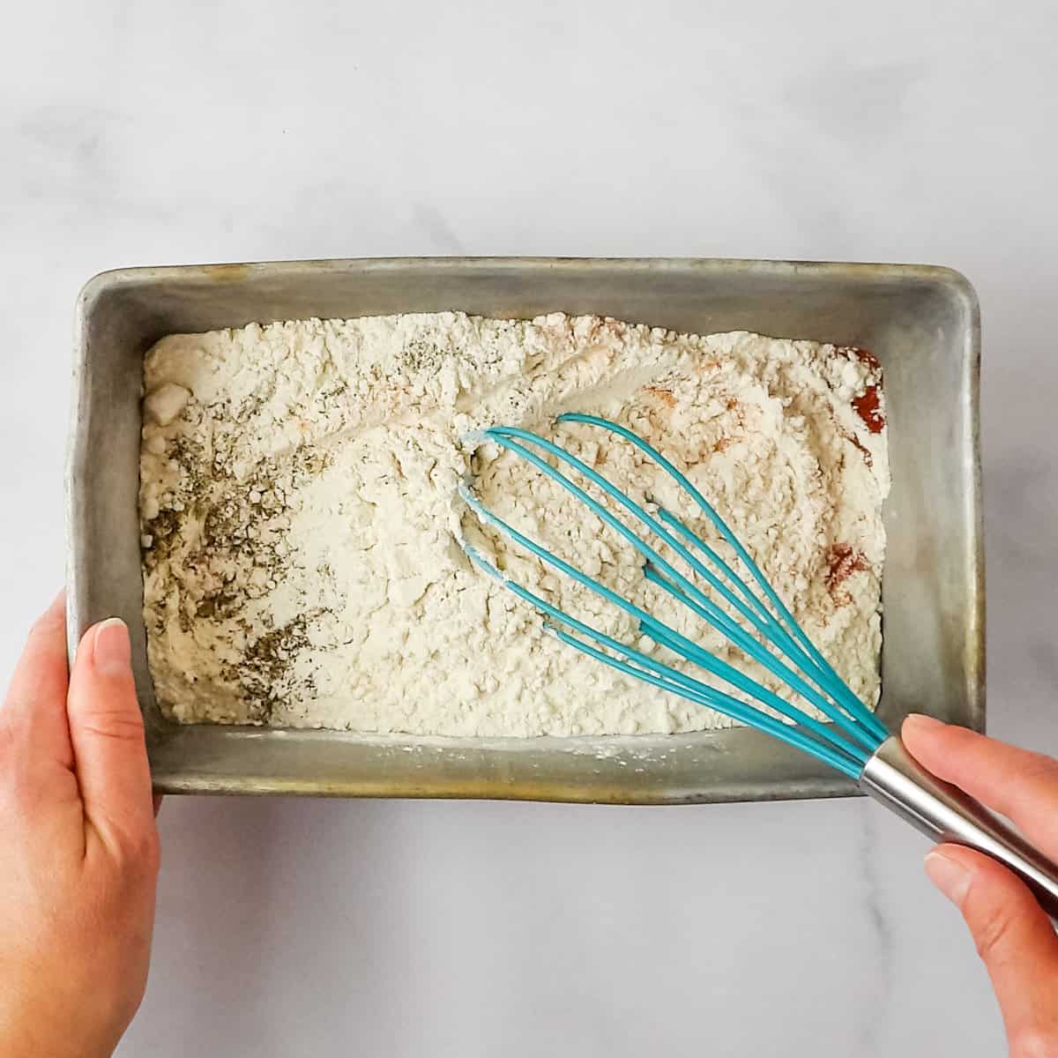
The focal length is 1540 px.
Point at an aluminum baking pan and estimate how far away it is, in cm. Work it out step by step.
Pixel: (625, 290)
Endpoints: (73, 512), (974, 499)
Apparent size = sqrt((974 - 73)^2 + (512 - 499)^2) = 901 px
Actual size ≈ 23.0 cm
Depth = focal length * actual size / apparent size = 1540 * 23.0 / 901 = 39.3 cm
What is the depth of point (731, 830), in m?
0.430
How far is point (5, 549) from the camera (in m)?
0.433
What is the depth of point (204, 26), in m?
0.445
